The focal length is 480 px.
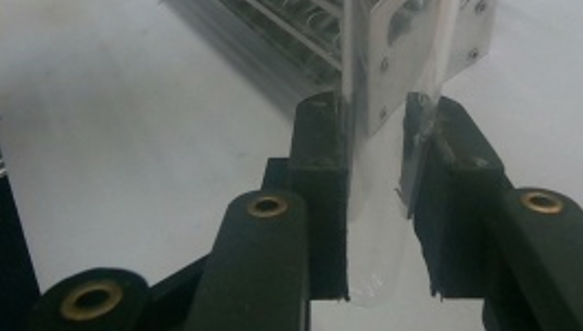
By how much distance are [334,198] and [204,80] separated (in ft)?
0.760

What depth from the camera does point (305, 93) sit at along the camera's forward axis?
0.271 m

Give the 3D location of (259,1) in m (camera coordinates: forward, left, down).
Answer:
(0.262, 0.017, -0.091)

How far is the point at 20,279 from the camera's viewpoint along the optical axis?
286 millimetres

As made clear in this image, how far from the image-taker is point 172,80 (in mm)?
300

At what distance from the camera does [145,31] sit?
1.116 ft

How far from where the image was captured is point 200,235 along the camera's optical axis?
223 millimetres

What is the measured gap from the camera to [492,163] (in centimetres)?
7.4

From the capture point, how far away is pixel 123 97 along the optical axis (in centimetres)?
29.7

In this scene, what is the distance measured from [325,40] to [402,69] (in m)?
0.161

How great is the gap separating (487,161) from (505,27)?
0.804 feet

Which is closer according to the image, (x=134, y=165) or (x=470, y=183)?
(x=470, y=183)

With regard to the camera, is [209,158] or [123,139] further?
[123,139]

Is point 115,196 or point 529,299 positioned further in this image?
point 115,196

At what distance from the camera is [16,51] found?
1.153ft

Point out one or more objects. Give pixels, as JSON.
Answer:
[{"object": "clear glass test tube", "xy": [404, 18]}]

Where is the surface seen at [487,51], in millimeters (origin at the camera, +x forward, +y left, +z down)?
(264, -114, -66)

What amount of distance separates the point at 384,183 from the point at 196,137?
19.4 cm
